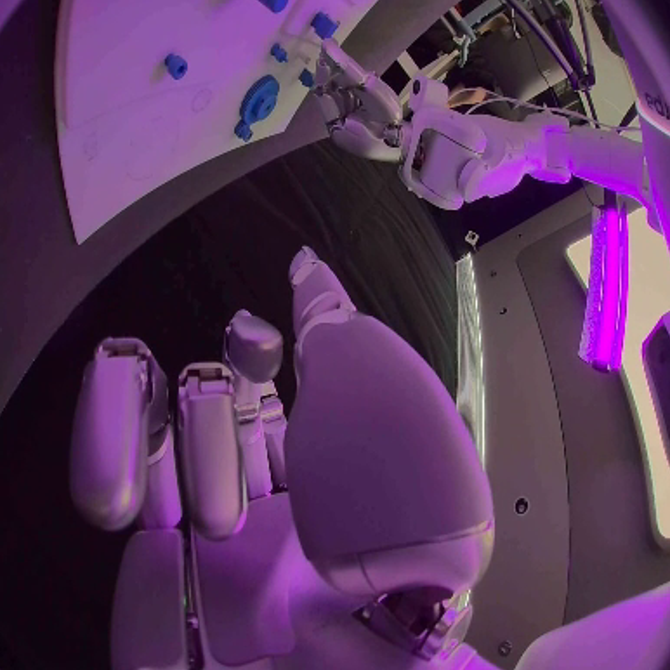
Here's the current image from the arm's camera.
The spot at pixel (452, 247) — depth, in cm? Return JSON. -> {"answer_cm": 256}
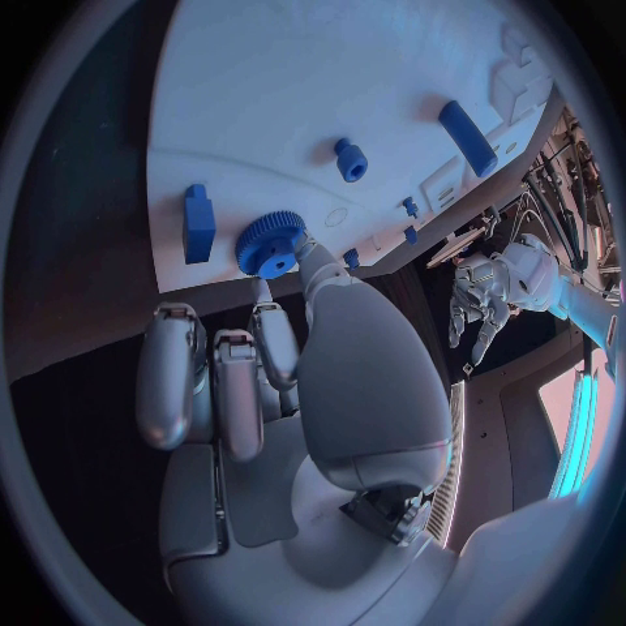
The spot at pixel (279, 226) — depth, in cm? Return JSON. -> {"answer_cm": 11}
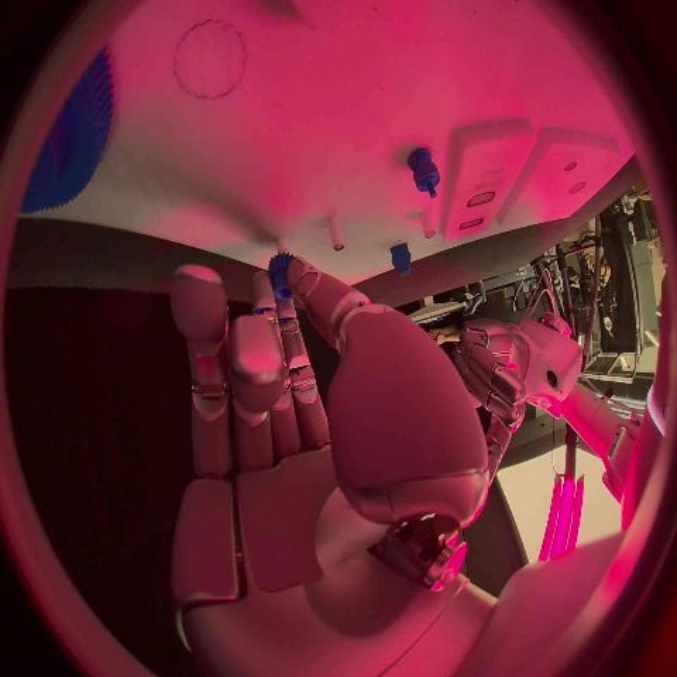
The spot at pixel (296, 209) — depth, in cm? Return JSON. -> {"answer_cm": 10}
